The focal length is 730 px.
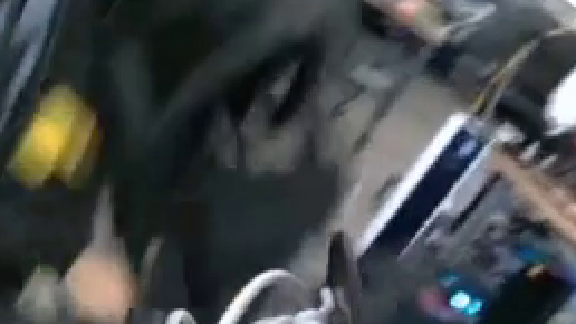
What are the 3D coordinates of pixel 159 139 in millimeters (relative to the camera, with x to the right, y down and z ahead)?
(-49, -8, 275)

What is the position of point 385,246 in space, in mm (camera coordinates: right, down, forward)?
(354, 312, 2611)

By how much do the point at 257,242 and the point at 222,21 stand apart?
78 mm

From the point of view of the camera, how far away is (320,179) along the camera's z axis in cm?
24.5

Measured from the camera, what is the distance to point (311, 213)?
246 mm

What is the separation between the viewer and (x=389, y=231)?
259.8 centimetres

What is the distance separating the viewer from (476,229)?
3702mm

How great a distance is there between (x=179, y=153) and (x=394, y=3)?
16.579 feet

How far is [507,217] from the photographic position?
3650 mm

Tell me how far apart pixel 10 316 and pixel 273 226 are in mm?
315

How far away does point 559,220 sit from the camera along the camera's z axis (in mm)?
3166

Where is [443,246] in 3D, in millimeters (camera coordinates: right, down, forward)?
(816, 449, 3762)

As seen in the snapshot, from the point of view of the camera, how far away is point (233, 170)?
0.255 meters

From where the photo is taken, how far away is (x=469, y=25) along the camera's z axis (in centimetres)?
505.7

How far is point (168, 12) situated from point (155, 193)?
66 mm

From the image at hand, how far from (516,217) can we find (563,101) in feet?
2.593

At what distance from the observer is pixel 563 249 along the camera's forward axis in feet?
11.543
